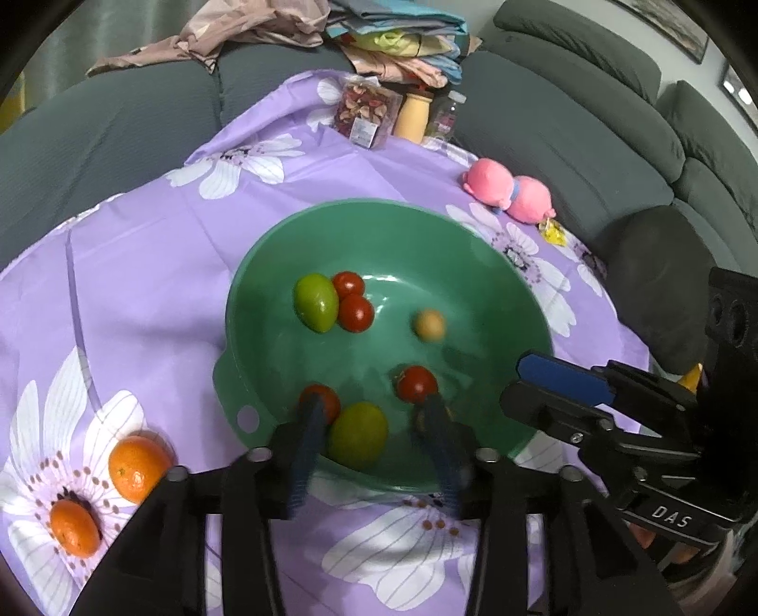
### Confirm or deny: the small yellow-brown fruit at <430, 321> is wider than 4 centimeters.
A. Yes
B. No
B

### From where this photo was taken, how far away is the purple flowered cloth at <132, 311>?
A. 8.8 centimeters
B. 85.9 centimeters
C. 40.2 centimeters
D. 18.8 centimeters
D

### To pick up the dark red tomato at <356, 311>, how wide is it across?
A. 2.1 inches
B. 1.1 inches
B

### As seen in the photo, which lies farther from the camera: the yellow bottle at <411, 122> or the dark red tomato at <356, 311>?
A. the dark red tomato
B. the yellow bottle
B

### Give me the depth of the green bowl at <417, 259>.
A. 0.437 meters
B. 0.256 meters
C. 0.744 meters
B

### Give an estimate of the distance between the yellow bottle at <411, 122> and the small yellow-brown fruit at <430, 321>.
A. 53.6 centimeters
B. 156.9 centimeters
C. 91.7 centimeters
A

